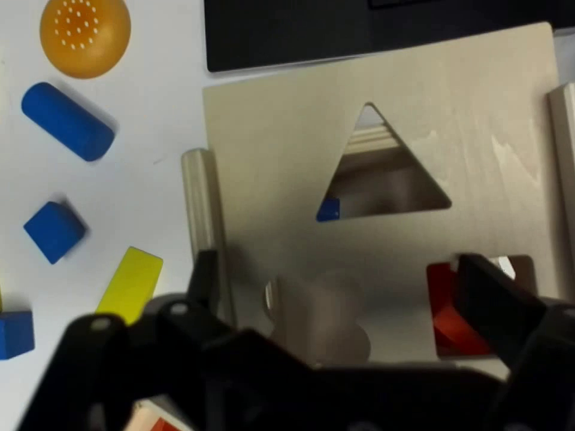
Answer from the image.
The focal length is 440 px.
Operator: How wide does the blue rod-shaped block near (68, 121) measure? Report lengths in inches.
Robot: 1.1 inches
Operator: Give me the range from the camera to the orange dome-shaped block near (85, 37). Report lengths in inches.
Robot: 12.3 inches
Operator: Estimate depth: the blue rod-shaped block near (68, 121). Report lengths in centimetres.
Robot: 30.4 centimetres
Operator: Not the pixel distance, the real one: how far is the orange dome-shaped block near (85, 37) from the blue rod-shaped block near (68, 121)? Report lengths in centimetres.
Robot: 6.3 centimetres
